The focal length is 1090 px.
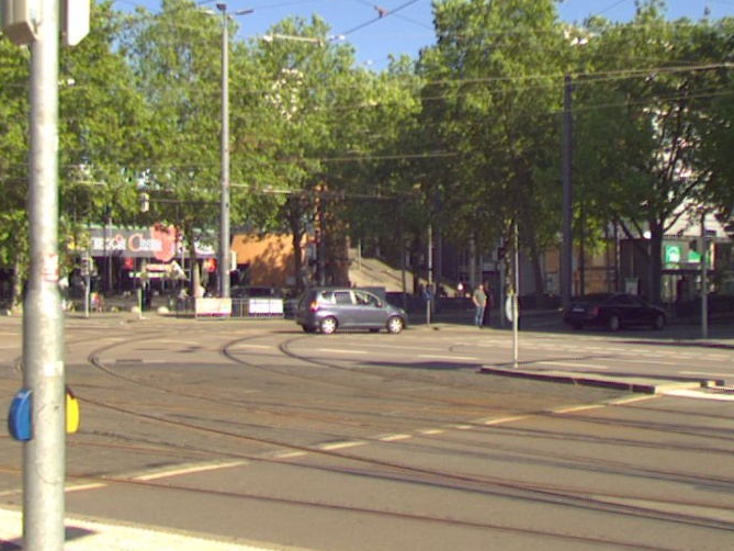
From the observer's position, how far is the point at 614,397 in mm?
14767

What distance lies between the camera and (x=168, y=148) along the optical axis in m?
65.3

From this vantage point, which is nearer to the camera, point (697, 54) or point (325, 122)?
point (697, 54)

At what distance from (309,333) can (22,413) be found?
22705 millimetres

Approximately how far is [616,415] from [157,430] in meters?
5.28

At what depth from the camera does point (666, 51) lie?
62915 mm

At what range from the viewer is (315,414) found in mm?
12674

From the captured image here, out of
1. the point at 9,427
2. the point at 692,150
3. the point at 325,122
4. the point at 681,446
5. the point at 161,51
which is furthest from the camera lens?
the point at 325,122

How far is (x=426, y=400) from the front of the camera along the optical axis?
14.6m

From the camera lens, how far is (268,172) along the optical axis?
225 feet

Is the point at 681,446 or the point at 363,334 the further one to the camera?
the point at 363,334

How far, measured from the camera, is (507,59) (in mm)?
62197

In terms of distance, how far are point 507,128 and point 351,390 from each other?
4915 cm

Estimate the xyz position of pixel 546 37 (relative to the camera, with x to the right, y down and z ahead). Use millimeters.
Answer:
(9830, -12753, 60988)

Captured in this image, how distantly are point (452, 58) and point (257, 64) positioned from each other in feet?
61.9

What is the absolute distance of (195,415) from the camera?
12.5m

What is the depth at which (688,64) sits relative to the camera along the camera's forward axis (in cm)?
6122

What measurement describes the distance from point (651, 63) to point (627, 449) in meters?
58.2

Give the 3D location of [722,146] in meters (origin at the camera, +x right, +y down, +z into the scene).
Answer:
(17.36, -6.19, 55.13)

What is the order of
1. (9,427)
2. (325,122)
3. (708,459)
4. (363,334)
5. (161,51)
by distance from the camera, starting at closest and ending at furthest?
(708,459), (9,427), (363,334), (161,51), (325,122)

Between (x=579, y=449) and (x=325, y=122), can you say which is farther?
(x=325, y=122)

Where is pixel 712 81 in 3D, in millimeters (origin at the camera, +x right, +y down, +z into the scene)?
(19457, -10692, 63400)

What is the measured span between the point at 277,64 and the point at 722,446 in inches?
2646
